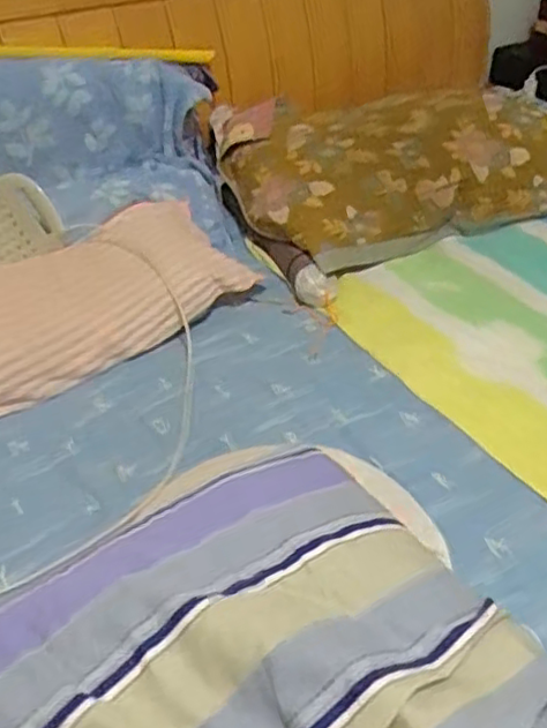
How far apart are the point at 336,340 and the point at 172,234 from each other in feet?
1.08

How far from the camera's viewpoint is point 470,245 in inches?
53.58

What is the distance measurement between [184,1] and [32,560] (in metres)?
1.08

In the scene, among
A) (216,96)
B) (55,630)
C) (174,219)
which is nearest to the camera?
(55,630)

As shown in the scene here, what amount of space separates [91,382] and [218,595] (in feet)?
1.68

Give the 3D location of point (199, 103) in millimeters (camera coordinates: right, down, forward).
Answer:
(-143, -500, 1377)

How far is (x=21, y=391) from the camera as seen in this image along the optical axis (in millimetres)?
1034

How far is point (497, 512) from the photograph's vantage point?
0.91 meters

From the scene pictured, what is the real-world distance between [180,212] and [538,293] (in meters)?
0.66

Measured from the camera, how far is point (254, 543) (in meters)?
0.70

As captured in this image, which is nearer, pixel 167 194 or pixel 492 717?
pixel 492 717

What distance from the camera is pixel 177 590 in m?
0.65

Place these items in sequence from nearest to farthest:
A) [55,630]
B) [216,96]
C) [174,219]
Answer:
[55,630] → [174,219] → [216,96]

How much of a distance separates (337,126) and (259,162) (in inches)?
6.56

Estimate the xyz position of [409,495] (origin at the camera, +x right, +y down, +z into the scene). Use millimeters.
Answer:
(173, 167, 931)

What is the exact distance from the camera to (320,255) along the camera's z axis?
1.22 m

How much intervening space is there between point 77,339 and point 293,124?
0.62 meters

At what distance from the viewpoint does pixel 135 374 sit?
3.627ft

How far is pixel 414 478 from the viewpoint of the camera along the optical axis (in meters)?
0.95

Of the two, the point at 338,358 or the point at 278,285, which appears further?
the point at 278,285

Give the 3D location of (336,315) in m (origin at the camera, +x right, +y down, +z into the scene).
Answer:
(0.104, -0.080, 1.193)

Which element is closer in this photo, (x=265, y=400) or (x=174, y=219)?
(x=265, y=400)

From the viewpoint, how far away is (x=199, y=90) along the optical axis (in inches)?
53.80
